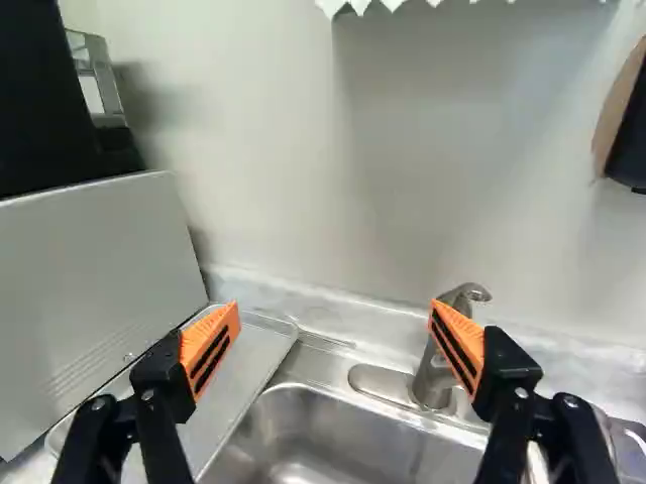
Operator: What distance is point (59, 183) from the camera at?
Robot: 0.307m
Operator: Estimate how far from the lens point (136, 207) is.
Robot: 0.379m
Operator: What's the camera depth reading for point (590, 21)?
Robot: 0.231m
